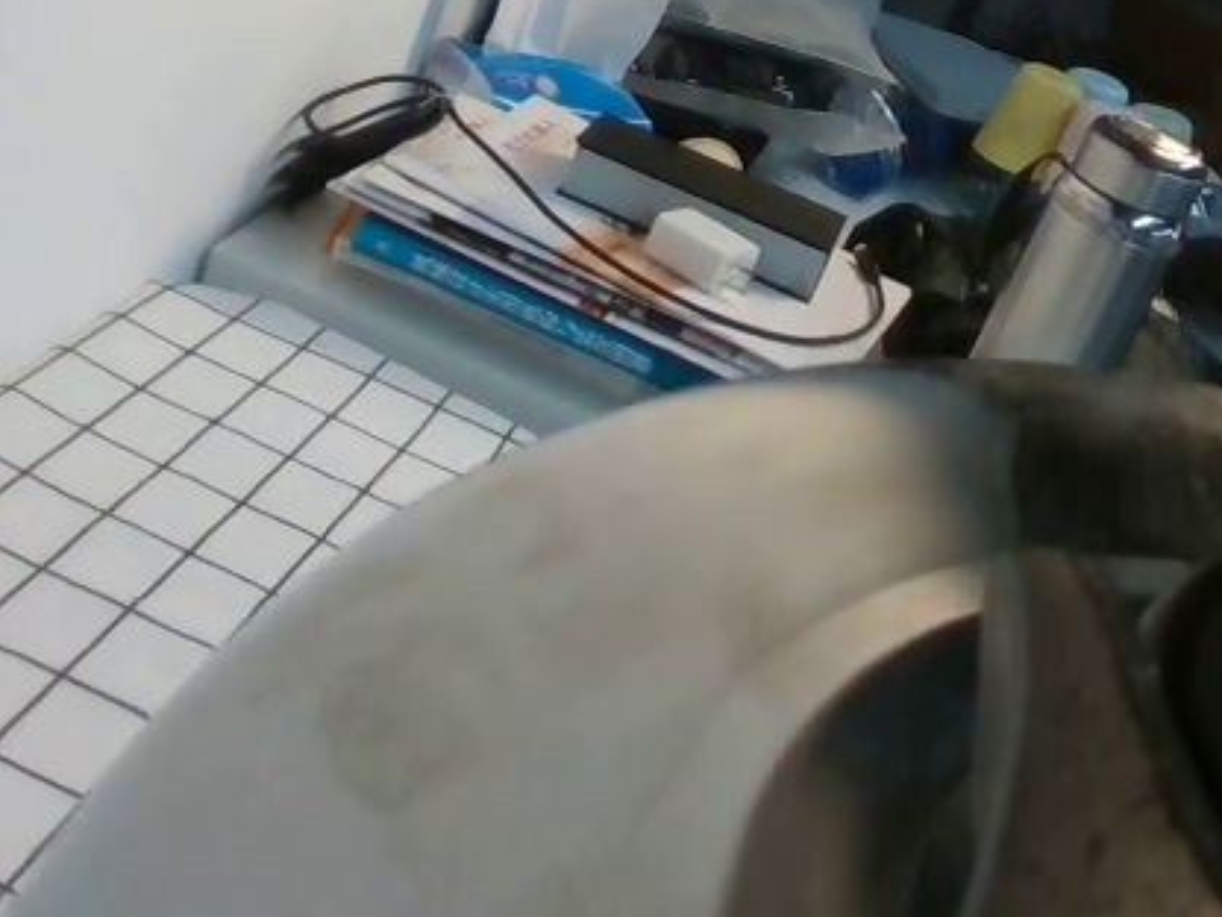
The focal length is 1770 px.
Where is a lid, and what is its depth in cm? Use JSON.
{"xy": [1129, 160], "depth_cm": 59.8}
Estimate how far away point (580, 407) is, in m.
0.750
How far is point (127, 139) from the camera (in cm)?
66.9
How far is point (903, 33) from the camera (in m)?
0.984
